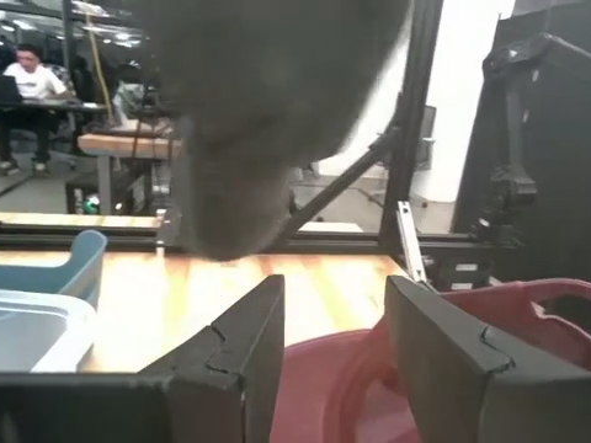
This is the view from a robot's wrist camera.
Q: The spot at pixel column 44, row 165 vs the spot at pixel column 553, row 113, which is nearer the lens? Answer in a sentence.
A: In the comparison between the spot at pixel column 44, row 165 and the spot at pixel column 553, row 113, the closer to the camera is the spot at pixel column 553, row 113.
Q: How far back from the lens is the spot at pixel column 478, row 177, in centimeters? Answer in a sentence.
A: Seen from the camera, the spot at pixel column 478, row 177 lies at a depth of 283 cm.
Q: I'd like the distance from the camera to the spot at pixel column 502, row 27. Use centimeters. Answer in a sentence.
A: The distance from the camera to the spot at pixel column 502, row 27 is 246 cm.
Q: What's the as-the-crow-flies distance from the spot at pixel column 185, row 380 to the spot at pixel column 553, row 113, in centimeters? Answer in a sentence.
A: In the real scene, the spot at pixel column 185, row 380 and the spot at pixel column 553, row 113 are separated by 269 cm, point to point.
Q: Let me check the distance from the spot at pixel column 478, row 177 to the spot at pixel column 502, row 27. Use centimeters. Answer in a sentence.
A: The distance of the spot at pixel column 478, row 177 from the spot at pixel column 502, row 27 is about 97 cm.
Q: what is distance of the spot at pixel column 464, row 49 to the camera
Use centimeters. Answer in a sentence.
A: In this image, the depth of the spot at pixel column 464, row 49 is roughly 327 cm.
Q: Could you figure out which of the spot at pixel column 110, row 293 and the spot at pixel column 185, row 380 is farther away? Answer in a sentence.
A: Between the spot at pixel column 110, row 293 and the spot at pixel column 185, row 380, the more distant from the lens is the spot at pixel column 110, row 293.
